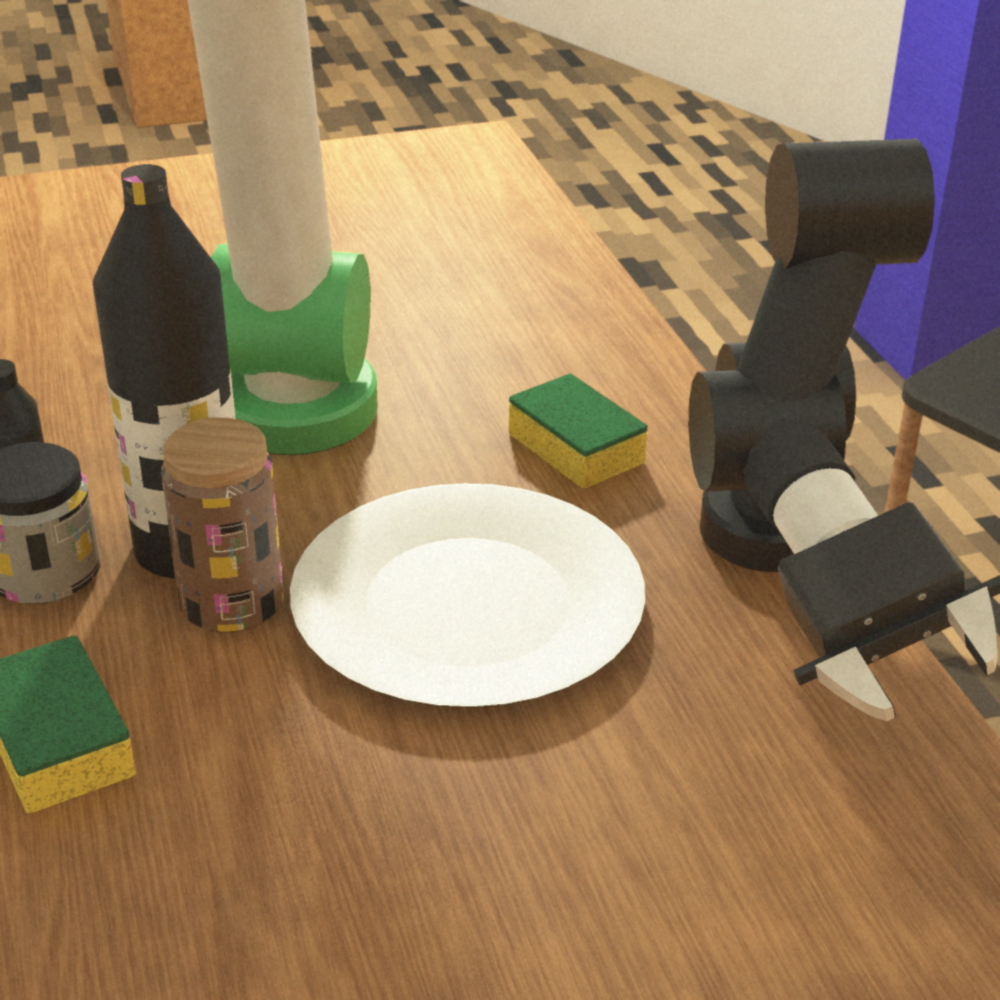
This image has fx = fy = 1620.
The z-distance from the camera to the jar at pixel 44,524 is 1.16 metres.
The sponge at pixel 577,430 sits 1.33 metres from the camera.
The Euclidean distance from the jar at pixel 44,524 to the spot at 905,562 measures 0.60 metres.
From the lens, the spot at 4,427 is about 1.24 metres away.
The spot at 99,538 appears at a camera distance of 1.27 metres.
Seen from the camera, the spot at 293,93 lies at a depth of 1.18 metres.
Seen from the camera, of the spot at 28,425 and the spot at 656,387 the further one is the spot at 656,387.
